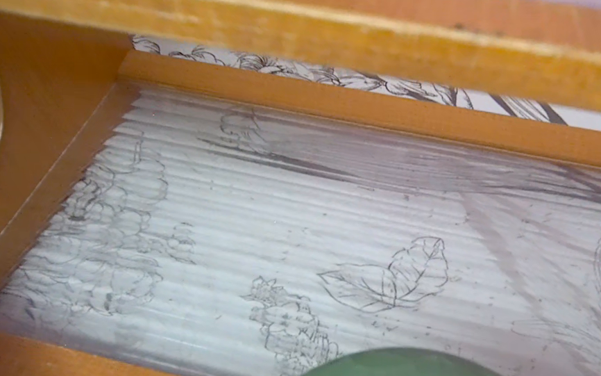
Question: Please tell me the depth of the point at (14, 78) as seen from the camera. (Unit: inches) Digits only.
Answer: 10.0

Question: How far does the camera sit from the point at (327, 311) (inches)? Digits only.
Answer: 8.7

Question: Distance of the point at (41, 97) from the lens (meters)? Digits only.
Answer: 0.270

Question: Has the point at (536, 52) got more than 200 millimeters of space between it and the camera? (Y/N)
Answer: N

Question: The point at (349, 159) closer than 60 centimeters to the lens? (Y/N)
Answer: Y

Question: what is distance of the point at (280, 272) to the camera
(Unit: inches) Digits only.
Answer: 9.3

